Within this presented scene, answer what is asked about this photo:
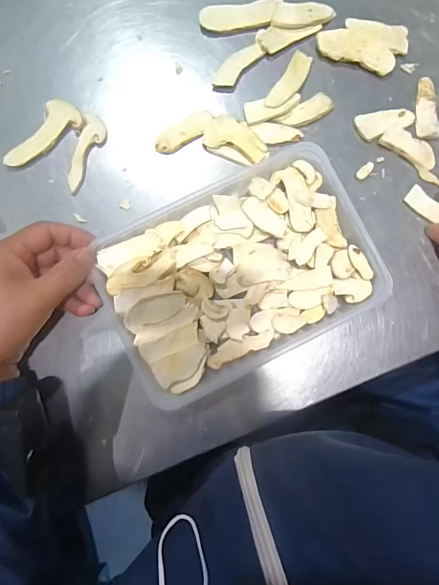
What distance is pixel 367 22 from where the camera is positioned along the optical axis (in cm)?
36.7

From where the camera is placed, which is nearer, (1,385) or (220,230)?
(1,385)

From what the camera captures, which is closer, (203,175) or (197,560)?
(197,560)

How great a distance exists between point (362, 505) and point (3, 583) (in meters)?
0.243

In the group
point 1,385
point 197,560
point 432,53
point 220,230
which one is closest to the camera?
point 197,560

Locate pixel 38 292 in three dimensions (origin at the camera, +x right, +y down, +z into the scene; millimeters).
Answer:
(-137, 0, 284)

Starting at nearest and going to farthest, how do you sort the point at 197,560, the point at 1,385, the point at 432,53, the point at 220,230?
the point at 197,560, the point at 1,385, the point at 220,230, the point at 432,53

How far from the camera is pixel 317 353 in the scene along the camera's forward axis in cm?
36.3

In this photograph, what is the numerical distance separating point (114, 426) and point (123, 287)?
5.01 inches

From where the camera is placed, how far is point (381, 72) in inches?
14.56

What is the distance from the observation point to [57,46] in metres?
0.369

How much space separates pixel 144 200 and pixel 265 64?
179 mm

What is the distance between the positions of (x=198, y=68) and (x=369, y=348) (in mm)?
317

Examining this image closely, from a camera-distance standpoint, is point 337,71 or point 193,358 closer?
point 193,358

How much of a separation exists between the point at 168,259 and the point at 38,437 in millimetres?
169

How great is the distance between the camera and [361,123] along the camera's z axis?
365mm

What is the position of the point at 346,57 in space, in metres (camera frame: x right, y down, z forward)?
(0.124, -0.231, 0.368)

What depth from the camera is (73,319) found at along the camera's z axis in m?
0.340

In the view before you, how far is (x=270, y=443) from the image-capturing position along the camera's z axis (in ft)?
0.865

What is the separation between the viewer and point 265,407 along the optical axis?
0.355 m

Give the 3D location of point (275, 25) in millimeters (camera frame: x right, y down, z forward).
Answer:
(55, -261, 367)

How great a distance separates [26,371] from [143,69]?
30.2 cm

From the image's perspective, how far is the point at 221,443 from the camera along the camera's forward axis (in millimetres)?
344
